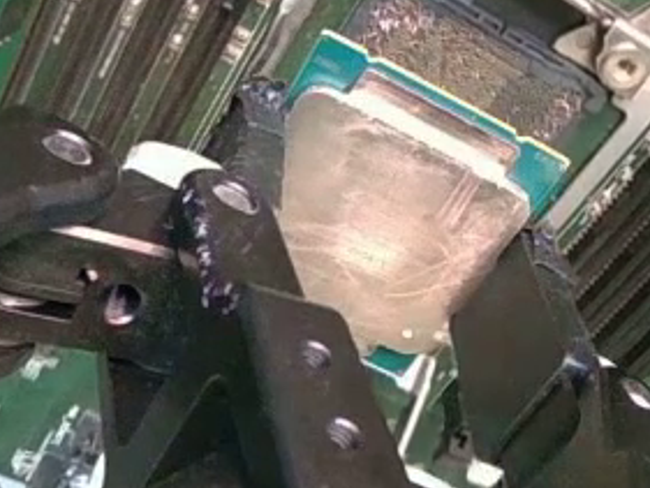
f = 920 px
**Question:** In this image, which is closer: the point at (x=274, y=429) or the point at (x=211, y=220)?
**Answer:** The point at (x=274, y=429)

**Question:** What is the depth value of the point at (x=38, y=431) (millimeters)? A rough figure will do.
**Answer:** Around 238 millimeters

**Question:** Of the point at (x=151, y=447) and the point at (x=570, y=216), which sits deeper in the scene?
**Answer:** The point at (x=570, y=216)

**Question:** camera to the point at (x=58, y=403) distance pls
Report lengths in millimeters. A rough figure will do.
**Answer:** Around 232 millimeters

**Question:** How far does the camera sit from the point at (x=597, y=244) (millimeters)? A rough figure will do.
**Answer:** Around 199 millimeters

